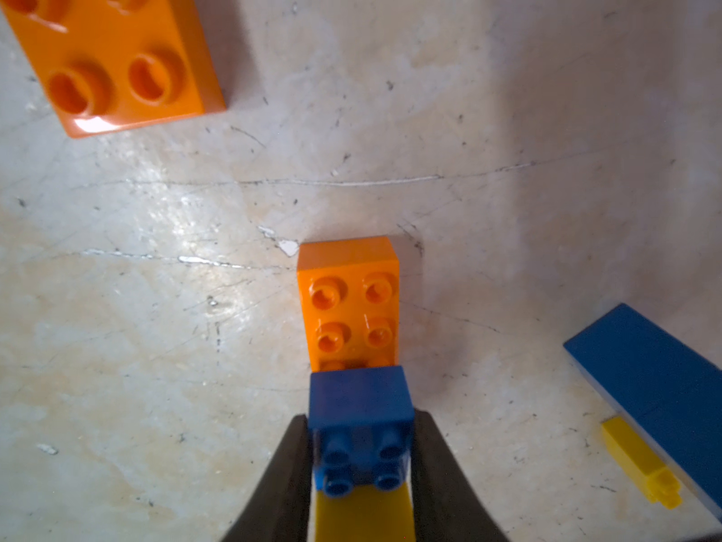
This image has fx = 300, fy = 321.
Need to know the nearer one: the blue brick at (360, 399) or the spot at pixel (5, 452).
Looks like the blue brick at (360, 399).
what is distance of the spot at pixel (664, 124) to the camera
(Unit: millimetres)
Estimated at 107 millimetres.
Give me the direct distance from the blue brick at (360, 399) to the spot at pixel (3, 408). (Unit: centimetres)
Approximately 15.2 centimetres.
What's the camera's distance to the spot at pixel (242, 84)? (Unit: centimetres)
Estimated at 8.6 centimetres.
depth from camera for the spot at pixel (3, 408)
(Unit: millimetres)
Roughly 124 millimetres.
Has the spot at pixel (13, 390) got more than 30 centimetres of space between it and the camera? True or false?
false
